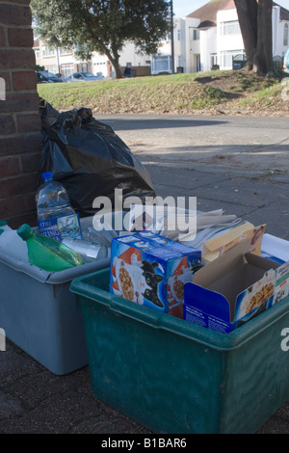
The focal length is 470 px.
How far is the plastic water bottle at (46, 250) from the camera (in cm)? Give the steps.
Opposite edges: (16, 230), (81, 264)
Actual span: about 35.4 cm
Span in pixels = sqrt((81 - 16)^2 + (264 - 230)^2) = 73 px
Distance from the camera = focal length * actual span / span in pixels = 470 * 35.4 / 73 = 227.9 cm
